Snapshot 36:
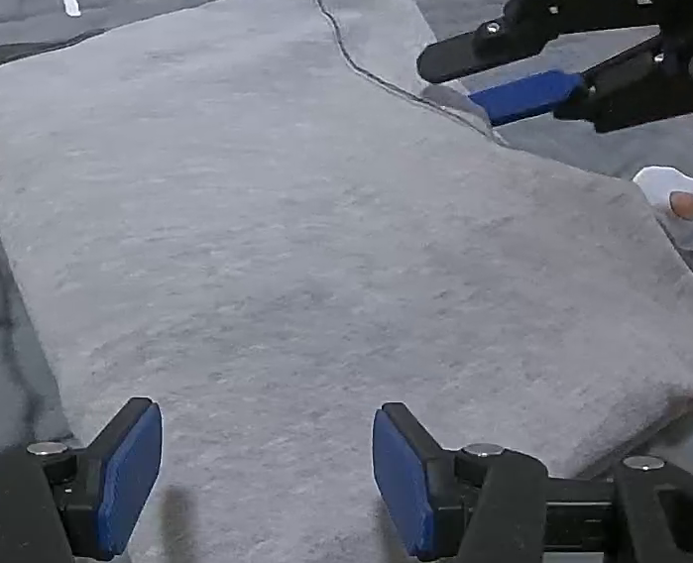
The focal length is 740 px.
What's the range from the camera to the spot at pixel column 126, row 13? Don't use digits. Four hundred fifty-seven millimetres
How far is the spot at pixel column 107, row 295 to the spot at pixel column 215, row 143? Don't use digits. Eighty-four millimetres
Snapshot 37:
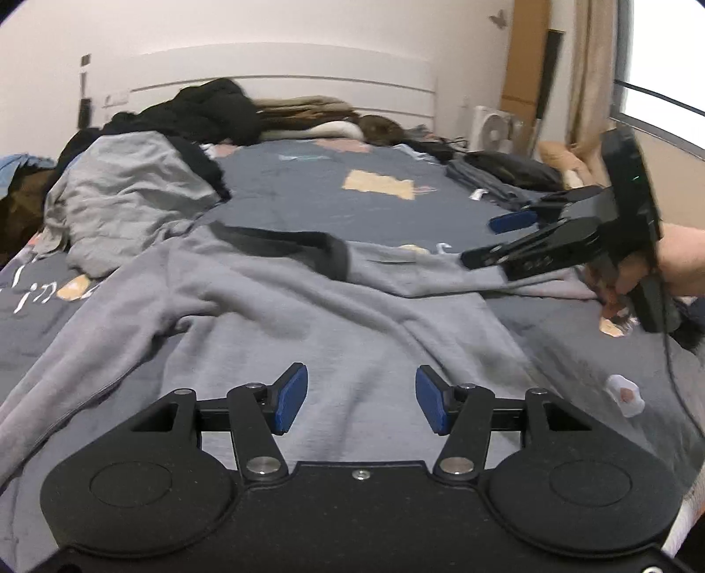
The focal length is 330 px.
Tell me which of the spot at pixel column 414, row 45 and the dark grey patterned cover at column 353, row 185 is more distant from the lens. The spot at pixel column 414, row 45
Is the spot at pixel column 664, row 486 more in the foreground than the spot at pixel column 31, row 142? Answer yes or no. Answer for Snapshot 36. Yes
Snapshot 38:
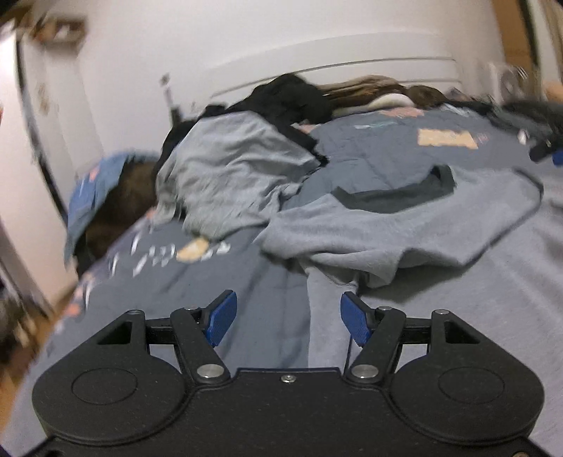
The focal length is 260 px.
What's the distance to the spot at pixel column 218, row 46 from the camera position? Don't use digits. One thousand three hundred eighty-one millimetres
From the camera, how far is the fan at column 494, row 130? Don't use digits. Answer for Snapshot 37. One thousand six hundred fifty-four millimetres
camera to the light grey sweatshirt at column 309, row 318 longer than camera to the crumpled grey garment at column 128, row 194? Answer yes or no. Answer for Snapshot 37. No
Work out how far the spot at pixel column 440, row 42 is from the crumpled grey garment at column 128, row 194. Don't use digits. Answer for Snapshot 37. One thousand nine hundred seventeen millimetres
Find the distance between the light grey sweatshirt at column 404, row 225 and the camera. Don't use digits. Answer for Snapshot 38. Three hundred nineteen millimetres
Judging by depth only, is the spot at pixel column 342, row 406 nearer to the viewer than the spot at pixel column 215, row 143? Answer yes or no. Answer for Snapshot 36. Yes
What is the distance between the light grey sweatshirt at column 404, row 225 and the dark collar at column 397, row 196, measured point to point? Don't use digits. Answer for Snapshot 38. Ninety-eight millimetres
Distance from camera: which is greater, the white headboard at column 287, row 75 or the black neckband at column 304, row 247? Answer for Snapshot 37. The white headboard
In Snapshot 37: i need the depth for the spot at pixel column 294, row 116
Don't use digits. One thousand two hundred thirty-three millimetres
